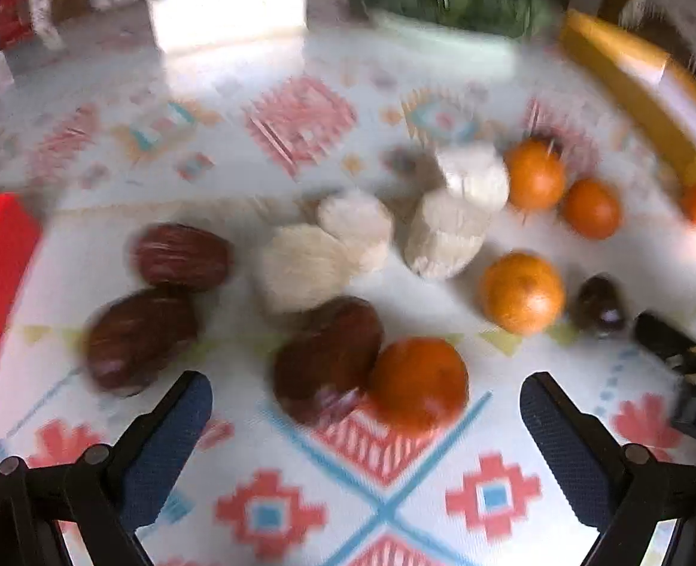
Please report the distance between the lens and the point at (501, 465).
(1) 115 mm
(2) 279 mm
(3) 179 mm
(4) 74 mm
1
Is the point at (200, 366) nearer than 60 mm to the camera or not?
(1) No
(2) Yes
1
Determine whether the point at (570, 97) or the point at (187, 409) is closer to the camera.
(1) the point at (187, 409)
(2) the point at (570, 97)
1
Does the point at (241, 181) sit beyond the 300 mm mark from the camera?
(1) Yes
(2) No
2
